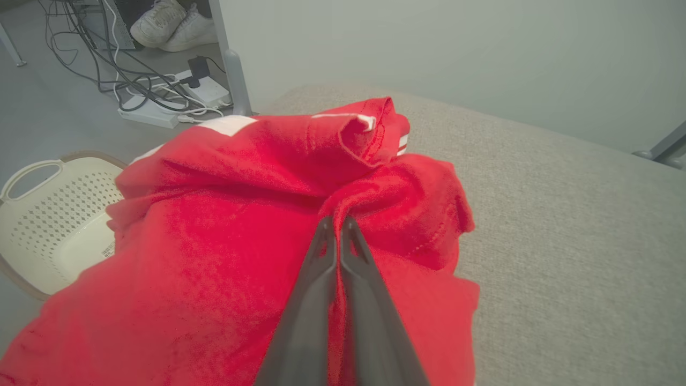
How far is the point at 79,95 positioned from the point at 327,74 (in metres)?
0.969

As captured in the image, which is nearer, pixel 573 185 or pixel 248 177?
pixel 248 177

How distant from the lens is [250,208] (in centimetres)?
13.8

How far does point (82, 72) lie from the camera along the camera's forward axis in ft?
3.222

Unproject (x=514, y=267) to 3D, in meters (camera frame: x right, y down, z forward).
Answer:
(0.115, 0.043, 0.175)

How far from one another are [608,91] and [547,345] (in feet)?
1.891

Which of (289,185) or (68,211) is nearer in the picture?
(289,185)

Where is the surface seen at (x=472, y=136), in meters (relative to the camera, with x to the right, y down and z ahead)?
(0.133, -0.069, 0.269)

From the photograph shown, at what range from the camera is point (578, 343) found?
0.482ft

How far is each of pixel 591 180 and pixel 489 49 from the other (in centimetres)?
36.2

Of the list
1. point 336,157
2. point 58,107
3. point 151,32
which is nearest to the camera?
point 336,157

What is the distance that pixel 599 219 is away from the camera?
0.205 metres

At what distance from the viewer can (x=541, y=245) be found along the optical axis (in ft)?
0.612

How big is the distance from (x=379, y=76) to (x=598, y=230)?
0.497 meters

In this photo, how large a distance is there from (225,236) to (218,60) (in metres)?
1.237

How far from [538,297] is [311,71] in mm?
613

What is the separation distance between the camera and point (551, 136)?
11.13 inches

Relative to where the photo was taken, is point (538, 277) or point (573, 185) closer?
point (538, 277)

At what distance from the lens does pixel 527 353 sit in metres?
0.143

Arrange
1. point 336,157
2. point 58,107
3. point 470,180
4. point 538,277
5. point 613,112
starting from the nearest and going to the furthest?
point 336,157 → point 538,277 → point 470,180 → point 613,112 → point 58,107

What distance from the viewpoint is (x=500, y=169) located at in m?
0.237

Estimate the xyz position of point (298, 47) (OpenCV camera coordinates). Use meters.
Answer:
(-0.100, -0.346, 0.578)

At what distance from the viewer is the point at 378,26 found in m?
0.501
